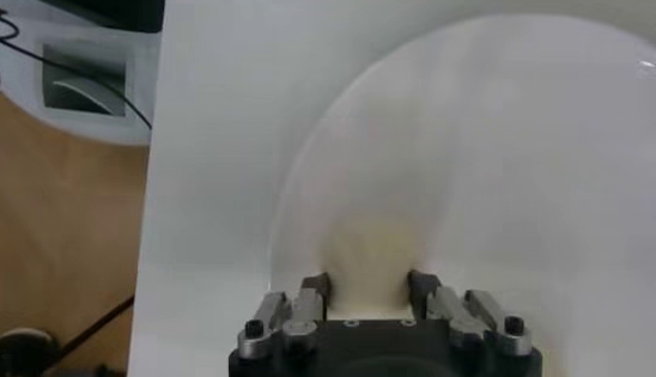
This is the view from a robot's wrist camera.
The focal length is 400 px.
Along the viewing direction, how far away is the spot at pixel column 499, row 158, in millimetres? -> 249
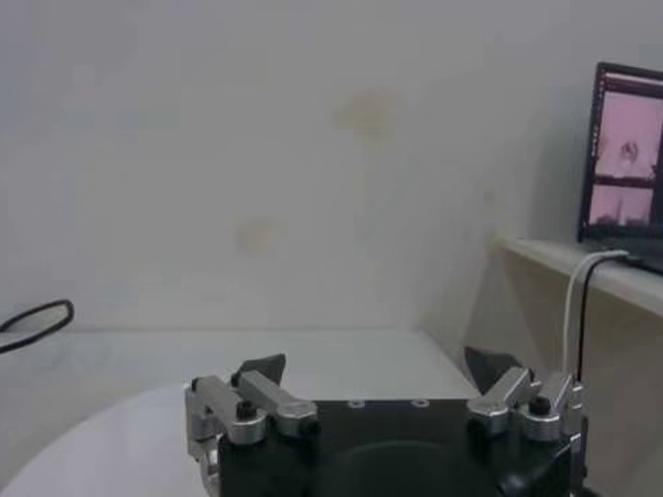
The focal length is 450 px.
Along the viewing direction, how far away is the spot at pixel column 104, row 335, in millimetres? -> 617
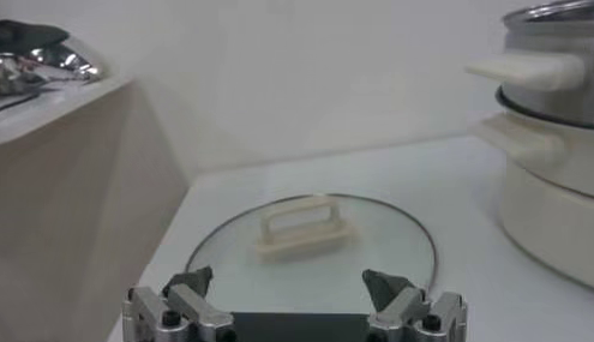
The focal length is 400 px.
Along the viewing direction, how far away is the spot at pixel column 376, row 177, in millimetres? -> 613
